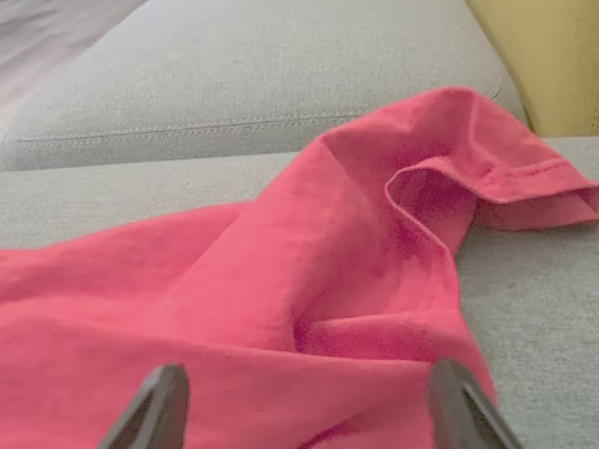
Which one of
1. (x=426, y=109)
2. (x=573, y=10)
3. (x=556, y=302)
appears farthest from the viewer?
(x=573, y=10)

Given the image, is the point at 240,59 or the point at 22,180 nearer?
the point at 22,180

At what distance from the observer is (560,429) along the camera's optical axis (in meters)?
0.182

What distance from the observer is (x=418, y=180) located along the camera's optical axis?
24.7 centimetres

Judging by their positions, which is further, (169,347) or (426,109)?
(426,109)

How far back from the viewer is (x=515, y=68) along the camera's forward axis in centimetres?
70.8

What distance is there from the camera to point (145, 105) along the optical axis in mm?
629

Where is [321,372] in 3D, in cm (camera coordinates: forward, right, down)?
(16.1, 0.6, 4.1)

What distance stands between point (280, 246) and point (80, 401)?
81mm

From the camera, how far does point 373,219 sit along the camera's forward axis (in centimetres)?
23.2

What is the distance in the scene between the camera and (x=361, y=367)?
164mm

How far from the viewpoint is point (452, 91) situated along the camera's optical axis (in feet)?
0.883

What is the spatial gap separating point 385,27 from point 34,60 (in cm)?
205.2

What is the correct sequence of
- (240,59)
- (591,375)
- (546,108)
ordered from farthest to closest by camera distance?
(240,59) > (546,108) > (591,375)

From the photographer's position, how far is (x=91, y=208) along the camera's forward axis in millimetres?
359

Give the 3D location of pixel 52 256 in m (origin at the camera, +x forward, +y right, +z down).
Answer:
(0.220, -0.091, 0.012)

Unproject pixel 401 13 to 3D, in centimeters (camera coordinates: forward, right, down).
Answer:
(79.3, 12.6, -25.6)

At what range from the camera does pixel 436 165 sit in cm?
24.3

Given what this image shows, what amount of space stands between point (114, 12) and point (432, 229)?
3.125m

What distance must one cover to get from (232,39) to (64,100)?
0.200 metres

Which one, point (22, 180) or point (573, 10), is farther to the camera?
point (573, 10)

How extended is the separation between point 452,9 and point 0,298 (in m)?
0.766

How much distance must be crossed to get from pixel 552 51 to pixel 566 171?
0.365 metres
